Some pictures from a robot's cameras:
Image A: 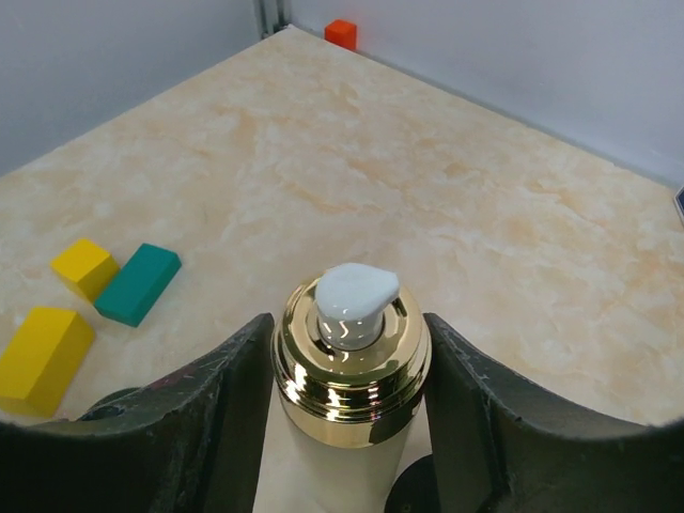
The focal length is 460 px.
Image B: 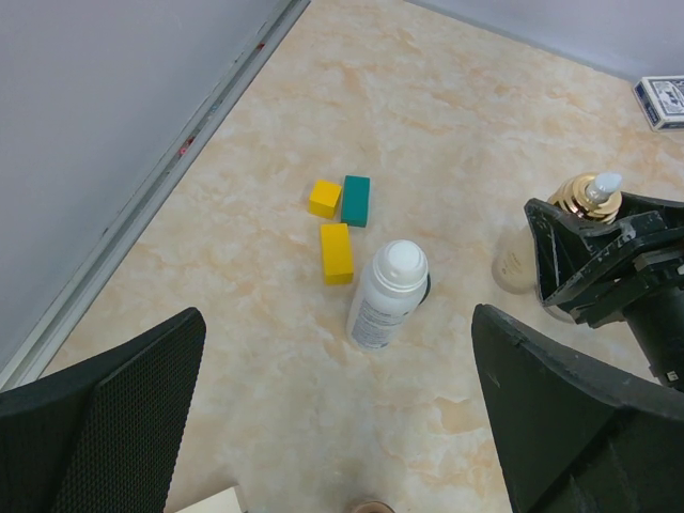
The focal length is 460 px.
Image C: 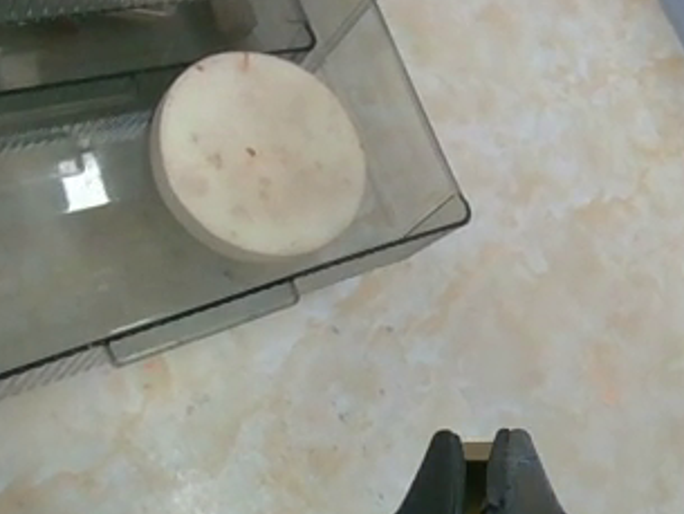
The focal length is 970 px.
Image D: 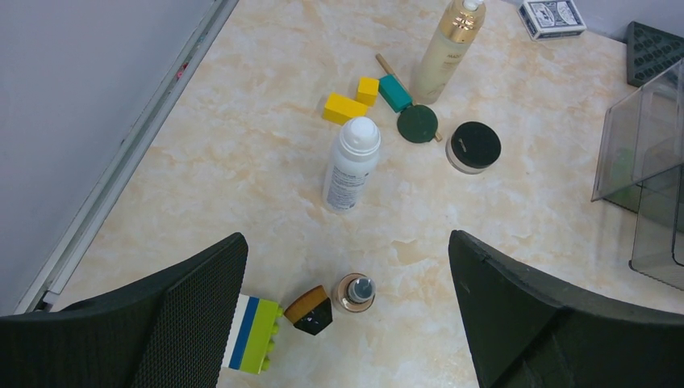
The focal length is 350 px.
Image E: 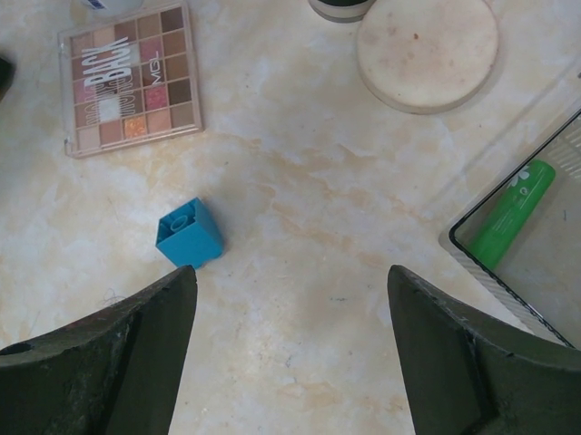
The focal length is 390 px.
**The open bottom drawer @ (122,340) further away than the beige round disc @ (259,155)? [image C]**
No

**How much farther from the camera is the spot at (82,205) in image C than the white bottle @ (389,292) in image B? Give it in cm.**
16 centimeters

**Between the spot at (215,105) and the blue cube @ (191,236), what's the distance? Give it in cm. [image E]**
Around 10 centimeters

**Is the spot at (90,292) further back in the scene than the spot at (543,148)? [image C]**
No

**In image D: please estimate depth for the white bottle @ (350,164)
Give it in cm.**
Around 29 centimeters

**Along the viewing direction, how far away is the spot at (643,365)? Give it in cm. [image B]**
Around 41 centimeters

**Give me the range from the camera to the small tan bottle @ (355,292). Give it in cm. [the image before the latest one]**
Around 29 centimeters

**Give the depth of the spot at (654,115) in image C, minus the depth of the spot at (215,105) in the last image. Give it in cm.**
33 centimeters

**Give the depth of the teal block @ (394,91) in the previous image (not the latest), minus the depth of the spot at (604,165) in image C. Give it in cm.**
-12 centimeters

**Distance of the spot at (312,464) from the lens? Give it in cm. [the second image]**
Around 36 centimeters

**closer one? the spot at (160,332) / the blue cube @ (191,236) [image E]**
The spot at (160,332)

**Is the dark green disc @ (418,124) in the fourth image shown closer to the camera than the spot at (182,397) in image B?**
No

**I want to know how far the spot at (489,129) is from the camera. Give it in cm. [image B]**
Around 51 centimeters

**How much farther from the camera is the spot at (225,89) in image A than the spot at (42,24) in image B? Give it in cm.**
11 centimeters

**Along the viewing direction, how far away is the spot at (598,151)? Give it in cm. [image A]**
Around 39 centimeters

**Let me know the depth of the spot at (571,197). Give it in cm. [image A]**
Around 34 centimeters

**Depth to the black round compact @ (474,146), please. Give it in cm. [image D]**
Around 43 centimeters

